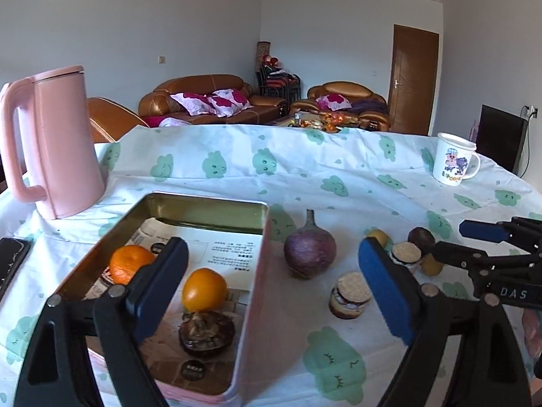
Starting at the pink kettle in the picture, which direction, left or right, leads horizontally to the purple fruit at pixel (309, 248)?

Right.

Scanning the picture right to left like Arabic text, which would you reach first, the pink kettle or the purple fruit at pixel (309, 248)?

The purple fruit.

